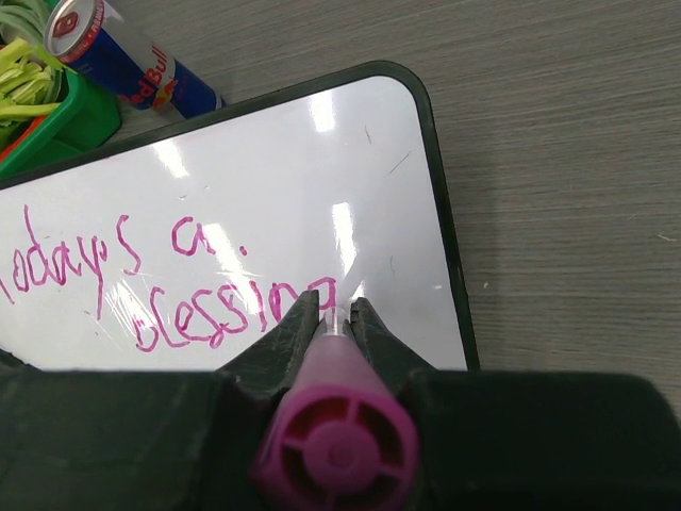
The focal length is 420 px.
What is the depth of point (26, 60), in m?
0.408
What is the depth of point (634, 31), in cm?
25.0
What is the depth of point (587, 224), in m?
0.238
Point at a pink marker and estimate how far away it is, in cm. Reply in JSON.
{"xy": [338, 449], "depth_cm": 5.0}
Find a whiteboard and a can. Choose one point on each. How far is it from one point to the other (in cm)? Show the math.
Whiteboard: pixel (154, 252), depth ≈ 21.3 cm
Can: pixel (88, 36), depth ≈ 26.8 cm
Offset in the image plane ≈ 15.7 cm
Depth offset = 26.8 − 21.3 = 5.5 cm
Total distance = √(offset in the image plane² + depth offset²) = √(15.7² + 5.5²) = 16.6 cm
